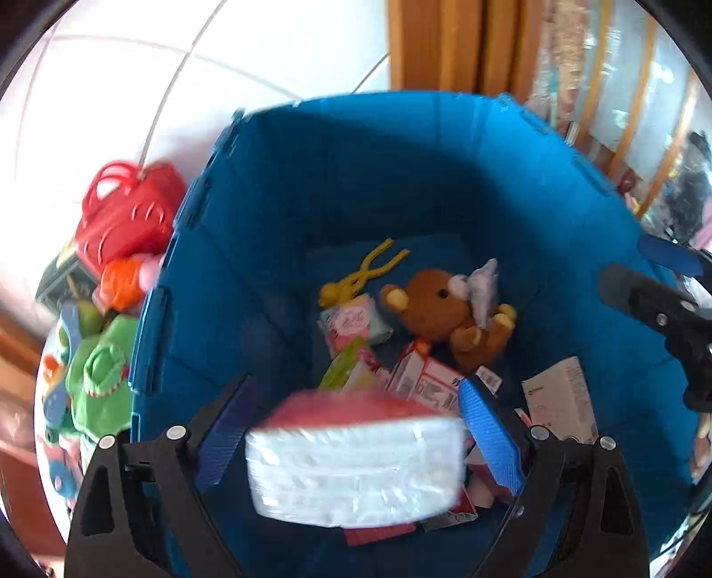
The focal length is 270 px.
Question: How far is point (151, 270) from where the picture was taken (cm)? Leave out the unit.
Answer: 39.6

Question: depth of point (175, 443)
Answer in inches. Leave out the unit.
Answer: 2.4

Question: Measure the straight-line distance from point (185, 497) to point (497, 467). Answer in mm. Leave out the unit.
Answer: 92

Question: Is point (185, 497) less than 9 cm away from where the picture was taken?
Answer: yes

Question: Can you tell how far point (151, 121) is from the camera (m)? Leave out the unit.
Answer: 0.368

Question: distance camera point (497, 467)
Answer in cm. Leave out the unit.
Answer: 7.0

